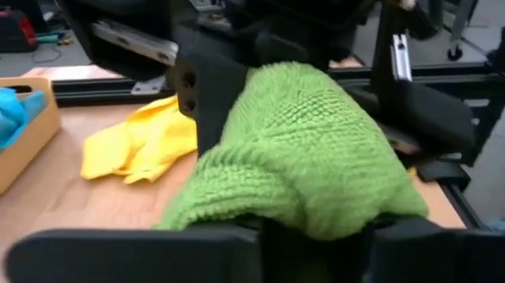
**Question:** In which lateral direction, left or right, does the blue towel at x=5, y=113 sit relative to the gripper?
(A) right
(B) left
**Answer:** B

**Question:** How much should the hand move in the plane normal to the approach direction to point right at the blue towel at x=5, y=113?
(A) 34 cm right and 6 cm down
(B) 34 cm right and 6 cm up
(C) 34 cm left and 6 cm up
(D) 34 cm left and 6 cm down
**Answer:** D

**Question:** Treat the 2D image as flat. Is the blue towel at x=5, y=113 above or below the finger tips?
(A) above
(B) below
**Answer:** A

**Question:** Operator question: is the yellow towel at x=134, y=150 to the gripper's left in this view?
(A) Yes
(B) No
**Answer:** A

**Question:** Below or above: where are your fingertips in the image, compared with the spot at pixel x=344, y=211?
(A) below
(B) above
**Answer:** B

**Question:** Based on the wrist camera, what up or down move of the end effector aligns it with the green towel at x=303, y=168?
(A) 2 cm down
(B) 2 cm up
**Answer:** B

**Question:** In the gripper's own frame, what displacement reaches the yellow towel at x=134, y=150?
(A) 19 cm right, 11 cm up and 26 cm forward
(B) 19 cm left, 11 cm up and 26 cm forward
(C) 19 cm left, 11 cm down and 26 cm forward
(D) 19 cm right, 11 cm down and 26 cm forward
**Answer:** C

